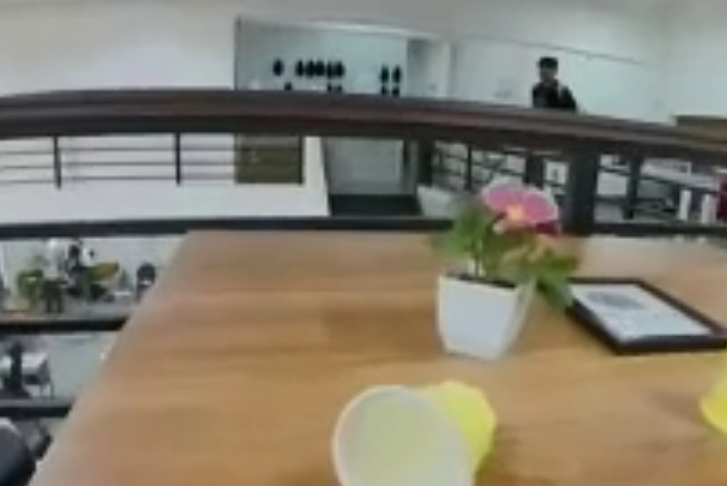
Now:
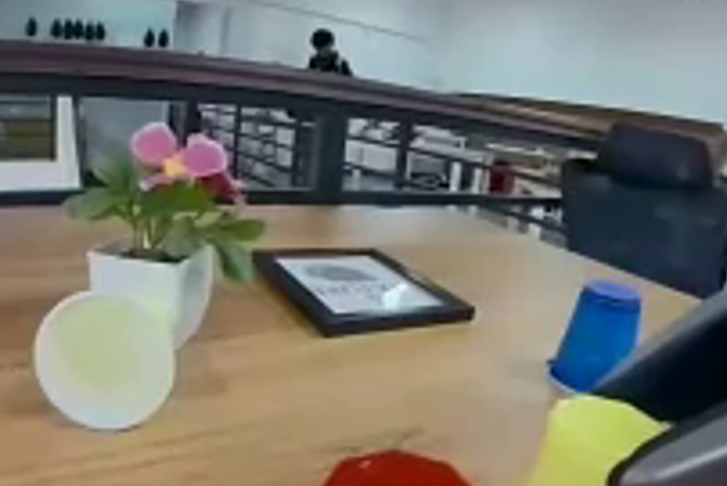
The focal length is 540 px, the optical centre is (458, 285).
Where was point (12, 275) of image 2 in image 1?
[341, 290]
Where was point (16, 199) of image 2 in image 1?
[312, 224]
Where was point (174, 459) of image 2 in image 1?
[521, 442]
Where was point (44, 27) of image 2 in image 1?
[289, 67]
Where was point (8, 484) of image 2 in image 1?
hidden
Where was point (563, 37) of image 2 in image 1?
out of view
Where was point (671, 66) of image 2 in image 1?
out of view
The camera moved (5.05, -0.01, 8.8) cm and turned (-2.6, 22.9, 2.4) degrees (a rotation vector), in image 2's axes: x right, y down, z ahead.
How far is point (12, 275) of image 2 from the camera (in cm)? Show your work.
Match in image 1: (341, 290)
Lens distortion: too large to triangulate
Depth ≈ 41.2 cm
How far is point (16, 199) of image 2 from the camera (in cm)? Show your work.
Match in image 1: (312, 224)
Lens distortion: too large to triangulate
Depth ≈ 68.4 cm
